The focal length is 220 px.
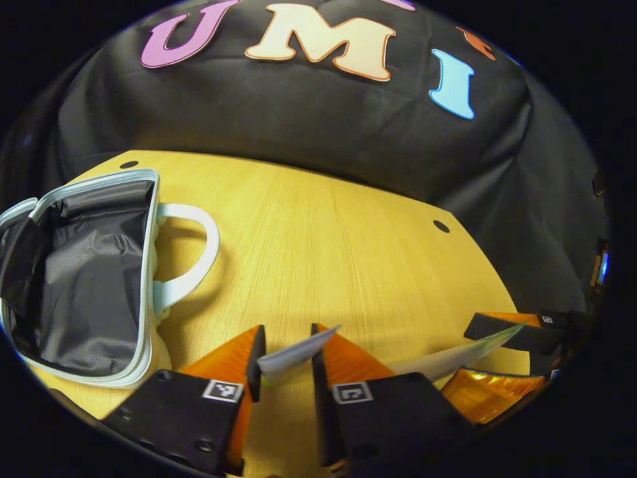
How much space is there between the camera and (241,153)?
1.586 feet

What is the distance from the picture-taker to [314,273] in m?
0.262

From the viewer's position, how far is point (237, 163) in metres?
0.469

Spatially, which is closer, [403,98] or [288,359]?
[288,359]

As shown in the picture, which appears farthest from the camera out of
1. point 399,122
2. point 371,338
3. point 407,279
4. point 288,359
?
point 399,122

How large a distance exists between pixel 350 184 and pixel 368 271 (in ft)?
1.037

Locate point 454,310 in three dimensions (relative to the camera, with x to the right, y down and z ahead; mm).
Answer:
(225, 127, 274)

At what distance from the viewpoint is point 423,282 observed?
30.5cm

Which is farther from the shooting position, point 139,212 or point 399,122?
point 399,122

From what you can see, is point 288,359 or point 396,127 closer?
point 288,359

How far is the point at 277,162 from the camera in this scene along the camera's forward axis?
506mm

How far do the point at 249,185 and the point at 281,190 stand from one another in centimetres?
6.4

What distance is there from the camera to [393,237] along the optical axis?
1.249ft

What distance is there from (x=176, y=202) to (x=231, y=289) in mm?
220

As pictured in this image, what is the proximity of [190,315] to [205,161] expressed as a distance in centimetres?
44.4

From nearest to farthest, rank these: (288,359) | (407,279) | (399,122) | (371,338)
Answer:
(288,359) → (371,338) → (407,279) → (399,122)

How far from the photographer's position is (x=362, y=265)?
298 mm

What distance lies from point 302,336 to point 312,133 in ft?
1.529

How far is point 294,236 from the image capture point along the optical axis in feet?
1.005

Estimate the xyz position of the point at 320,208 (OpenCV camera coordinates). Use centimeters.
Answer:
(0.5, -6.5, 39.1)

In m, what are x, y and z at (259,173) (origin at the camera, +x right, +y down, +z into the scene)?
(-0.130, -0.170, 0.449)

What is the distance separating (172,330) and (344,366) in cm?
16.1

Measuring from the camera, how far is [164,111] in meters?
0.360
